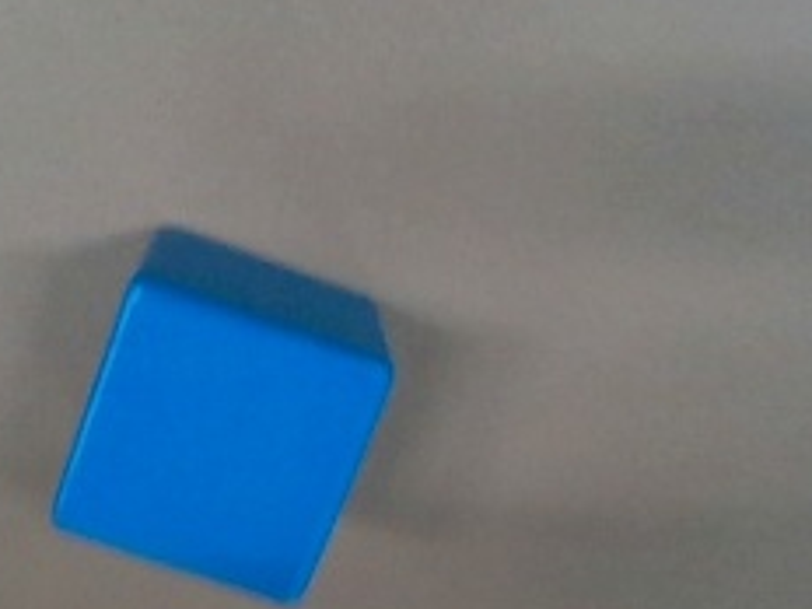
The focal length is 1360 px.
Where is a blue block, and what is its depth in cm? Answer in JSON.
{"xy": [239, 386], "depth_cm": 24.0}
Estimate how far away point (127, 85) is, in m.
0.269
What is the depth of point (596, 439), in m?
0.296
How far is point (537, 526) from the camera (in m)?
0.303
